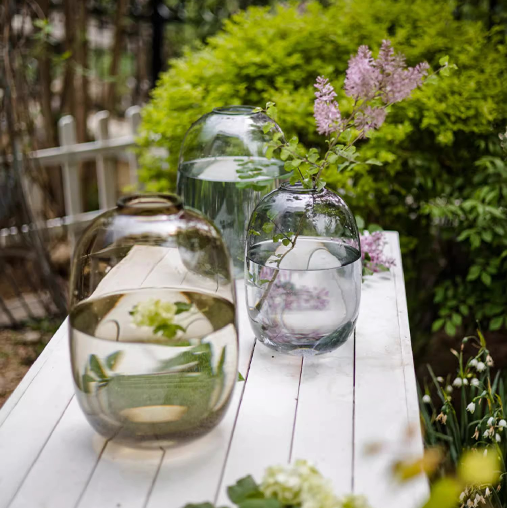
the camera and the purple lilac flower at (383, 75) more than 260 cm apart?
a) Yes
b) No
b) No

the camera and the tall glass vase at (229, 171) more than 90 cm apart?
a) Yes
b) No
a) Yes

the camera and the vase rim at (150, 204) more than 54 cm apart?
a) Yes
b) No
a) Yes

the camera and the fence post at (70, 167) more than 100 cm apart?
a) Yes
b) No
a) Yes

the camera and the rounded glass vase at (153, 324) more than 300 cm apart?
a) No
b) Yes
a) No

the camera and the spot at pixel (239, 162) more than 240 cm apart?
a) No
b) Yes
a) No

